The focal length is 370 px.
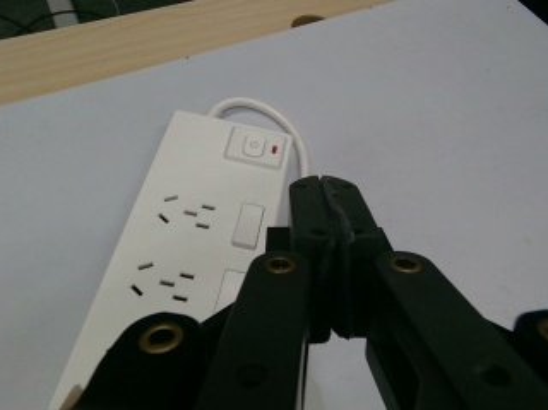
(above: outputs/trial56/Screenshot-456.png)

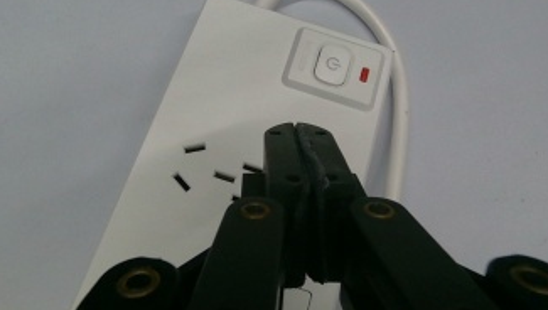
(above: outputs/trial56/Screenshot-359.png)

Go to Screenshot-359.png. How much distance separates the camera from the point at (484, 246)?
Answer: About 0.159 meters.
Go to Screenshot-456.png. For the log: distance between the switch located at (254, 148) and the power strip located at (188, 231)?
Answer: About 0.071 meters.
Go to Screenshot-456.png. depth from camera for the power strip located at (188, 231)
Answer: About 0.219 meters.
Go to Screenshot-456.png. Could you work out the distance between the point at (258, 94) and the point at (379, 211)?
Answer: About 0.137 meters.
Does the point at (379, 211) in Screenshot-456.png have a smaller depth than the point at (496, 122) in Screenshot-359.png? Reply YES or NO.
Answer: NO.
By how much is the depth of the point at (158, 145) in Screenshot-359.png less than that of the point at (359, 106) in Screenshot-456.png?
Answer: 0.175 meters.
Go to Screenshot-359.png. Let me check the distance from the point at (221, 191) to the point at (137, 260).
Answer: About 0.070 meters.
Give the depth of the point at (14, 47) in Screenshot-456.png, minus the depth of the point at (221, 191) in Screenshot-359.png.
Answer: 0.200 meters.
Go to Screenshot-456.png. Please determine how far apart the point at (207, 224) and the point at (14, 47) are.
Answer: About 0.263 meters.
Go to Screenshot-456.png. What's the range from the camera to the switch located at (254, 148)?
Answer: About 0.249 meters.
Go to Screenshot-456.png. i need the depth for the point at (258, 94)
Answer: About 0.307 meters.
